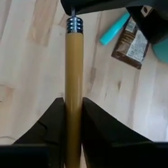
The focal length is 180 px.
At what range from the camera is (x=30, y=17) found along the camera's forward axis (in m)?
0.337

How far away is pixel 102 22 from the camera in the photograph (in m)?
0.402

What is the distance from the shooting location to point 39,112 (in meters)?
0.339

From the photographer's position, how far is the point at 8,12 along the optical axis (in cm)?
31.9

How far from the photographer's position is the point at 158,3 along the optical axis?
0.396ft

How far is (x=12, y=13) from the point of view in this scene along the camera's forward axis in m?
0.322

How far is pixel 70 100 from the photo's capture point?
92mm

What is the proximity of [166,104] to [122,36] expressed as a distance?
19.6 cm

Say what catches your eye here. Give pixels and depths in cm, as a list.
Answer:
- yellow-handled utensil (74, 78): 9.2 cm

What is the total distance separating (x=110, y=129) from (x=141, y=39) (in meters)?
0.394

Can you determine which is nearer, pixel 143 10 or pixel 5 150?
pixel 5 150

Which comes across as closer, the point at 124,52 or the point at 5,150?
the point at 5,150

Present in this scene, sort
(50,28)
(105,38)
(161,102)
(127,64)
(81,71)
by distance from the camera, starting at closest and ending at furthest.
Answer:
(81,71), (50,28), (105,38), (127,64), (161,102)

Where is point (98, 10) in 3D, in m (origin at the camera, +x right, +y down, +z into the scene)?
(0.008, -0.044, 0.109)

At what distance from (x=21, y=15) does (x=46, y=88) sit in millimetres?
147

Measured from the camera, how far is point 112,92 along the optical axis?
16.04 inches

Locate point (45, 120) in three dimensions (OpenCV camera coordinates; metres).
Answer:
(-0.016, 0.015, 0.074)

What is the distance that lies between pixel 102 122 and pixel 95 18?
35.7 cm
